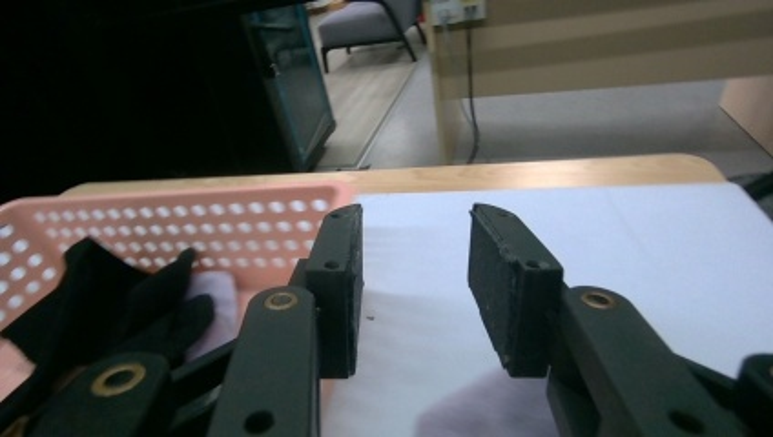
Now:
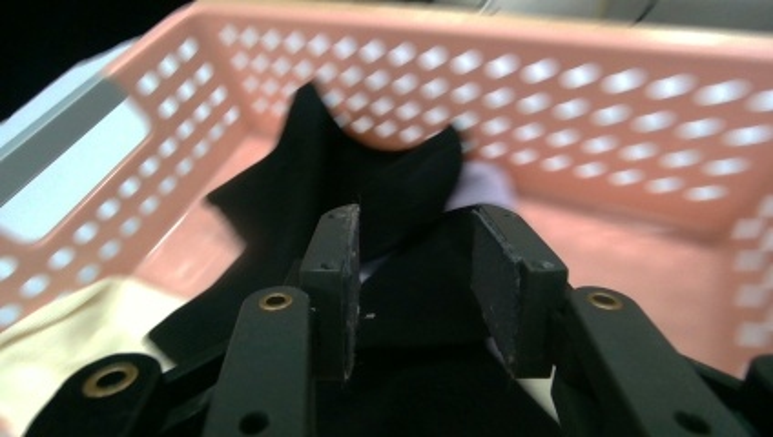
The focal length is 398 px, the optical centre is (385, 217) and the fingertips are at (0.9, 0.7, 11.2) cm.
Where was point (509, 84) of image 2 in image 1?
[237, 217]
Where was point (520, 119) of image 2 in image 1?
[242, 238]
